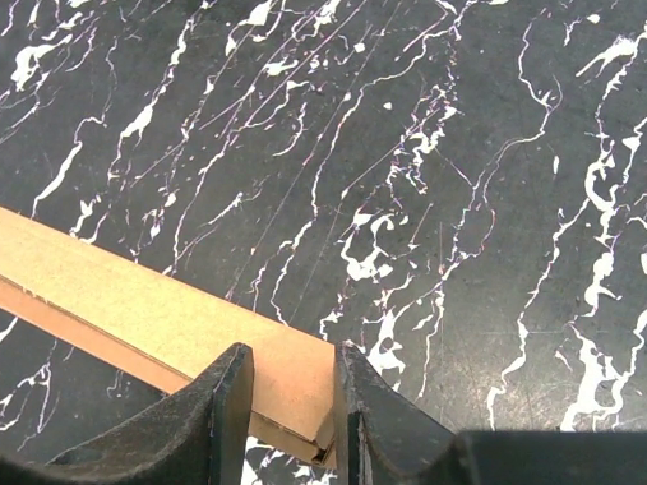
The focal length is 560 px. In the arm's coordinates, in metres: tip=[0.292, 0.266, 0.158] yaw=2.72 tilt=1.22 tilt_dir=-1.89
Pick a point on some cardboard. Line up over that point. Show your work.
Cardboard: pixel (143, 320)
Where the gripper would land: (296, 361)
Gap right in the image ≈ -0.047 m
Gap up in the image ≈ 0.014 m
Image right, in the arm's axes = (cos(yaw), sin(yaw)) = (cos(2.72), sin(2.72)) = (-0.912, 0.409)
Image up, in the arm's axes = (-sin(yaw), cos(yaw)) = (-0.409, -0.912)
Move = gap right * image right + gap up * image up = -0.047 * (-0.912, 0.409) + 0.014 * (-0.409, -0.912) = (0.037, -0.032) m
New position = tip + move = (0.292, 0.266) + (0.037, -0.032) = (0.329, 0.234) m
Length of the move = sqrt(0.037^2 + (-0.032)^2) = 0.049 m
Lined up before moving (within 0.02 m)? 0.049 >= 0.02, so no
